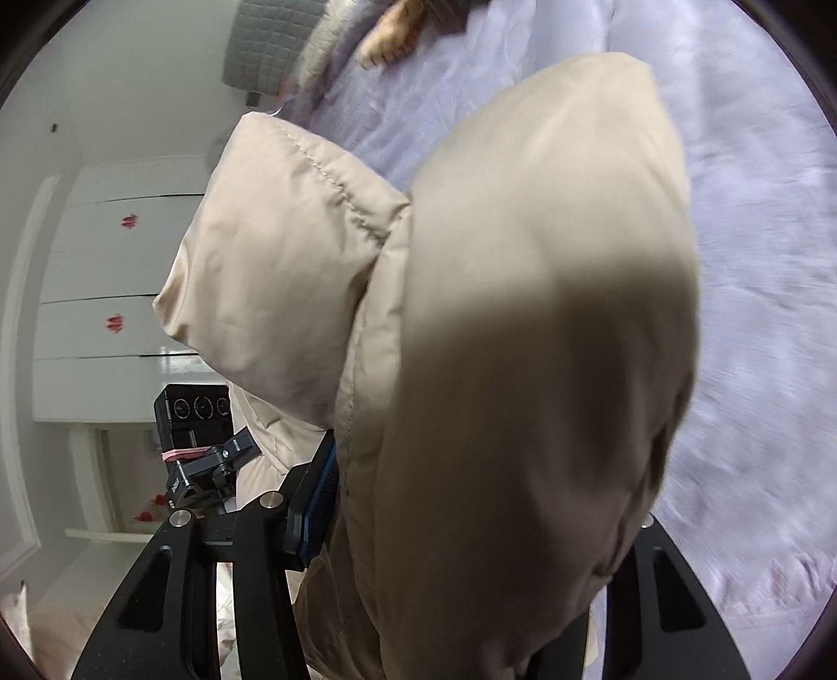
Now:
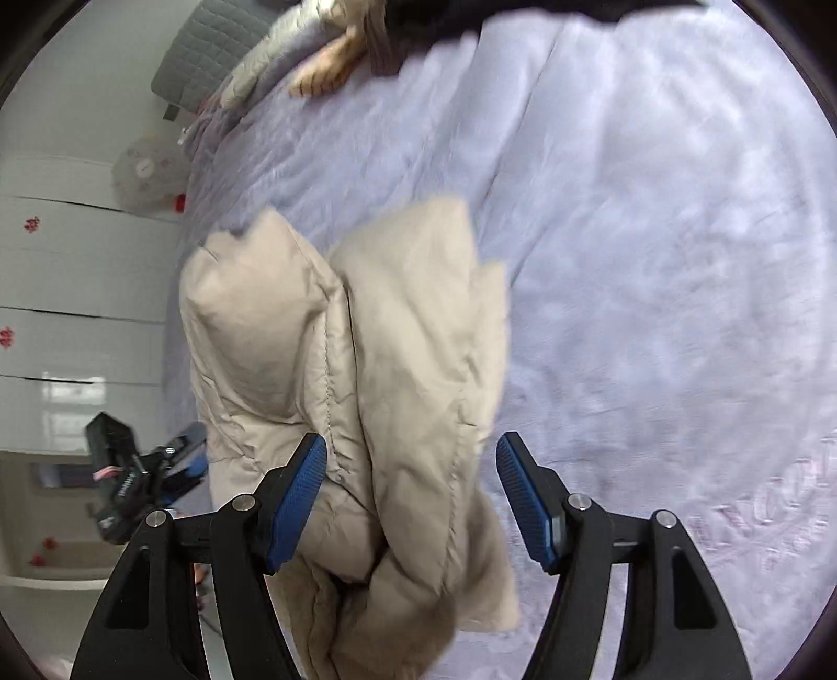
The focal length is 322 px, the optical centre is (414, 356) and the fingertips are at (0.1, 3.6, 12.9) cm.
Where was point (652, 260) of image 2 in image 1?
[776, 236]
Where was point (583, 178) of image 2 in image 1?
[689, 127]
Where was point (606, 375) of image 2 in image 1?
[722, 378]
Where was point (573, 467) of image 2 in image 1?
[674, 482]
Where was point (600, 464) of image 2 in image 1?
[702, 485]
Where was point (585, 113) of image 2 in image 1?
[674, 49]
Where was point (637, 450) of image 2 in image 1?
[742, 475]
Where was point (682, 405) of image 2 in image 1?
[795, 428]
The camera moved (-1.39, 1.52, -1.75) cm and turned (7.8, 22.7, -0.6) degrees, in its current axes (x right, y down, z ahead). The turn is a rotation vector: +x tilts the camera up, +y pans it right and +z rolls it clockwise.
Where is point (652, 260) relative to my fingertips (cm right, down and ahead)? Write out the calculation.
Match in image 1: (776, 236)
Lens distortion: too large to triangulate
Estimated depth ≈ 12.9 cm
Right of the camera ≈ 12.5 cm
Down from the camera ≈ -5.1 cm
From the fingertips = (right, down, depth) − fingertips = (12.5, -5.1, 12.9) − (0.1, 3.6, 12.9) = (12.4, -8.7, 0.0) cm
Between the fingers? no
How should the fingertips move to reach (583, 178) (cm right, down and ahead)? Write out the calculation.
Match in image 1: (689, 127)
Lens distortion: too large to triangulate
Estimated depth ≈ 15.4 cm
Right of the camera ≈ 10.3 cm
Down from the camera ≈ -10.8 cm
From the fingertips = (right, down, depth) − fingertips = (10.3, -10.8, 15.4) − (0.1, 3.6, 12.9) = (10.2, -14.4, 2.5) cm
Between the fingers? no
